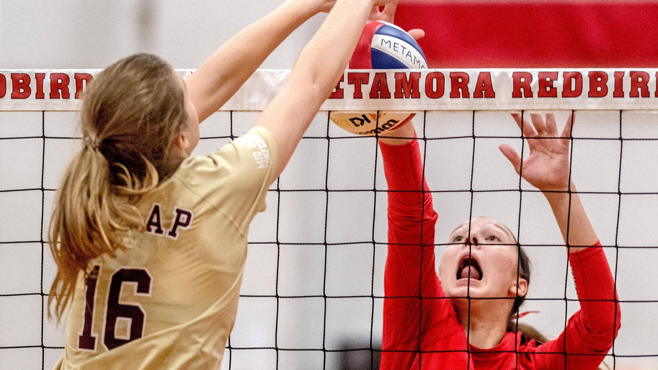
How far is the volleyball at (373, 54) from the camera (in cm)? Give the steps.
Endpoints: (403, 29), (363, 135)
Physical span: about 19.9 cm
Span in pixels = sqrt((403 - 363)^2 + (135 - 29)^2) = 113 px
Focal length: about 3070 px
Depth = focal length * physical span / span in pixels = 3070 * 19.9 / 113 = 540.6 cm
